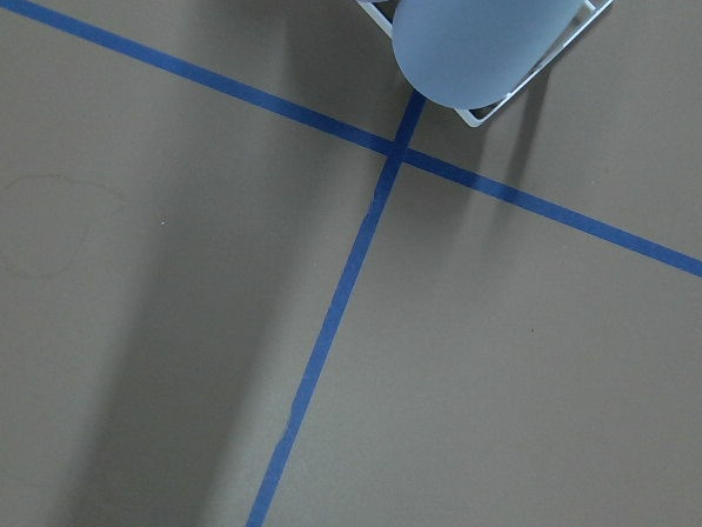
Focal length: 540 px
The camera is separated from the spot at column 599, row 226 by 0.367 m.
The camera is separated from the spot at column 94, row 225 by 0.363 m.
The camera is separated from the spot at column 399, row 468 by 0.371 m.
